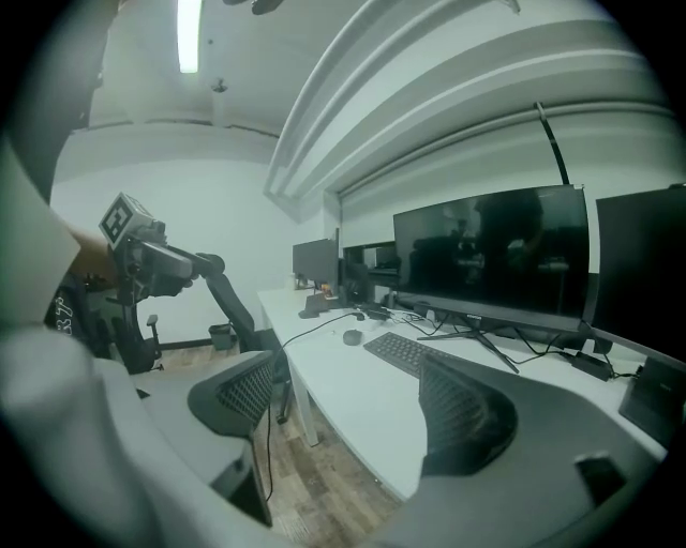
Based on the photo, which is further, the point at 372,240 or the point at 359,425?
the point at 372,240

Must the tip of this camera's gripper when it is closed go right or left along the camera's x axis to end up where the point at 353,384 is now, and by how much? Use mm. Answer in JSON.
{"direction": "right", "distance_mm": 30}

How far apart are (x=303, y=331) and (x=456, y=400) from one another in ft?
2.164

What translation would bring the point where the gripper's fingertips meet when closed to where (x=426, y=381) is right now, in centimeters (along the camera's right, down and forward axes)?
(5.0, 0.2, -3.7)

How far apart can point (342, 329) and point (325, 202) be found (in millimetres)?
1423

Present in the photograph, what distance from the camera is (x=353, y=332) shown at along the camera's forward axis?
54.9 centimetres

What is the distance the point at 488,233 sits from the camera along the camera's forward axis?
354mm

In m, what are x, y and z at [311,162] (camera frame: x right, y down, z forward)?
(-0.354, -1.262, 1.555)

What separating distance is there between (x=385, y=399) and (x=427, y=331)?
0.384 meters

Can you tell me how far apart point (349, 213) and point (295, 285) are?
3.080ft

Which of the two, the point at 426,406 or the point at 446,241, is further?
the point at 446,241

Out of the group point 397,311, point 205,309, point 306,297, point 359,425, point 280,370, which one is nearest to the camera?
point 359,425

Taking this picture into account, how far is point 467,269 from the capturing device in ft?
1.367

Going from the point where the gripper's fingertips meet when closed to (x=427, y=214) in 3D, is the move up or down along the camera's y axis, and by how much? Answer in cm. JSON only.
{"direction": "up", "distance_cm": 26.5}

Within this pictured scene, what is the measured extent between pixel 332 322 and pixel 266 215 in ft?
6.478

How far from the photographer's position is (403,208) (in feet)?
3.504

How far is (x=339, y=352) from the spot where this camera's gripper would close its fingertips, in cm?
41.9

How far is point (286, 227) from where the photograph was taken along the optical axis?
87.23 inches

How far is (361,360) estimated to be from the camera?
1.428 feet

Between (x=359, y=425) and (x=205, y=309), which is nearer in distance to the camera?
(x=359, y=425)

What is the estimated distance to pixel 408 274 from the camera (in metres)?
0.600

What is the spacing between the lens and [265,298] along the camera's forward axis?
1.287 m

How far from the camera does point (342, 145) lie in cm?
112.2

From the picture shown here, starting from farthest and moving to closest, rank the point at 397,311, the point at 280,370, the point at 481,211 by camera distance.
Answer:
the point at 280,370 > the point at 397,311 > the point at 481,211

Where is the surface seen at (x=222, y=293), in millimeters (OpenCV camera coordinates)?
(-649, 96, 746)

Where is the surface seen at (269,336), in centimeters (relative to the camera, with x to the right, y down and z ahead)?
(-55.1, 45.5, 110.5)

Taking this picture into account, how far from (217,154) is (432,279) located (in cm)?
283.7
